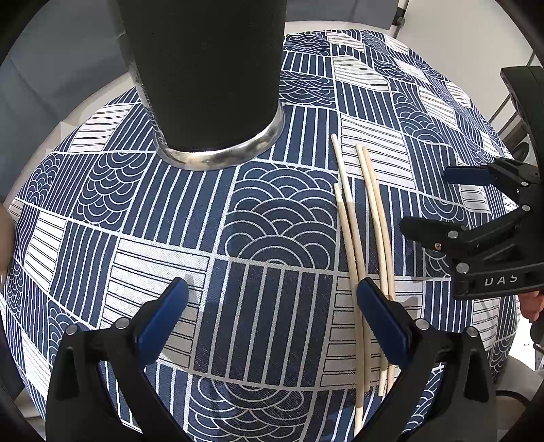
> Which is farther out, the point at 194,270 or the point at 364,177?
the point at 364,177
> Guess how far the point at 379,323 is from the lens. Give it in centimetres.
Approximately 8 cm.
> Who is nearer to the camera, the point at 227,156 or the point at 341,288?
The point at 341,288 is nearer.
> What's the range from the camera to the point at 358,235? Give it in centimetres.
Roughly 13 cm from the viewpoint.
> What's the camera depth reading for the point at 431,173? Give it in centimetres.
The depth is 16 cm.
